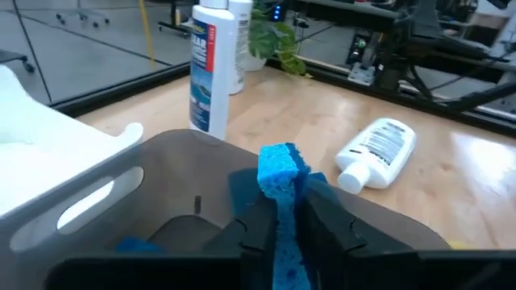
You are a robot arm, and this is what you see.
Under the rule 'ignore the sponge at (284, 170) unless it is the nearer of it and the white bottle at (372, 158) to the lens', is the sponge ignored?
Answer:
no
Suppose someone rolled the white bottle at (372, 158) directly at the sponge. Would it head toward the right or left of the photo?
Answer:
left
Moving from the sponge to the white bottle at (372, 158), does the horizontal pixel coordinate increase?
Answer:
yes
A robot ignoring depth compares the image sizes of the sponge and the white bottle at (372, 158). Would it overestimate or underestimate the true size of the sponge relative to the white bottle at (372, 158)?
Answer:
overestimate
